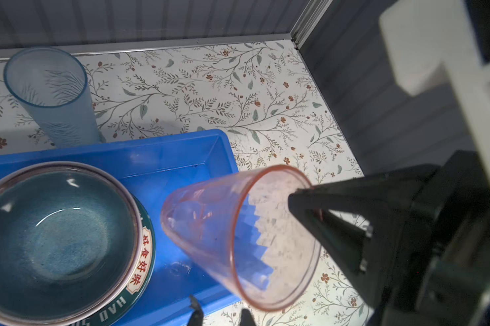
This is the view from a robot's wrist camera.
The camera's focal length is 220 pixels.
Were the blue tumbler exchanged with an item placed at the very middle of the picture, in which direction, left or right, would the item be carried?
a) right
b) left
Answer: b
If a left-to-right scan line sweeps across the photo, does it pass the gripper after or before the blue tumbler?
a) after
b) before
Answer: a
